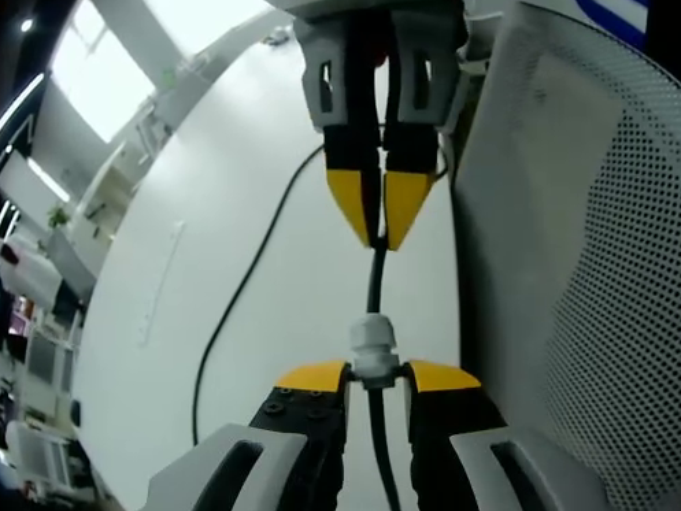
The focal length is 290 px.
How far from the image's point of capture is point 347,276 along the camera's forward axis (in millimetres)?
341

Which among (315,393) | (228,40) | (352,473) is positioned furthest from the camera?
(228,40)

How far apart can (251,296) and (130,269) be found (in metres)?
0.535

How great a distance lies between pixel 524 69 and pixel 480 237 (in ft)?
0.563

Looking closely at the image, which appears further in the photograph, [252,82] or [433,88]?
[252,82]

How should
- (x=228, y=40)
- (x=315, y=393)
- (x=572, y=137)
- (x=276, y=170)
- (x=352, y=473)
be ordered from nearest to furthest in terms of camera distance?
(x=315, y=393), (x=572, y=137), (x=352, y=473), (x=276, y=170), (x=228, y=40)

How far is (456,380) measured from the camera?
0.280 feet

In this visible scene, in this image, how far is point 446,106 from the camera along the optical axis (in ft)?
0.341

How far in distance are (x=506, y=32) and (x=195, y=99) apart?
157.3 centimetres

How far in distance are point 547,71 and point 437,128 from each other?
123 mm

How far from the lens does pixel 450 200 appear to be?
324 mm

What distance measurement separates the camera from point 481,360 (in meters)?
0.240

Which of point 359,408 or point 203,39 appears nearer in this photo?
point 359,408

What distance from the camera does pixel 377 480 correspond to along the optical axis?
21.7 centimetres

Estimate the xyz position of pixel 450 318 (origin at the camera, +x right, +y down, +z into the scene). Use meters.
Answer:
(0.105, 0.063, 0.264)

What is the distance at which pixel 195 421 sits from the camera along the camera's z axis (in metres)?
0.340

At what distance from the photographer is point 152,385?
0.415 m

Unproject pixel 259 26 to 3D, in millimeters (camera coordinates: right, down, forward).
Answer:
(-689, -1709, 1648)

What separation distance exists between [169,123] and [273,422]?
5.040 ft

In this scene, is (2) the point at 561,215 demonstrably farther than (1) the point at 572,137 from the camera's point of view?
Yes

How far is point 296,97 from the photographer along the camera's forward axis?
0.660 metres

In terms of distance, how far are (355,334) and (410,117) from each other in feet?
0.322

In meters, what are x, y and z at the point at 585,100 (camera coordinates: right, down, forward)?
(0.145, -0.091, 0.108)
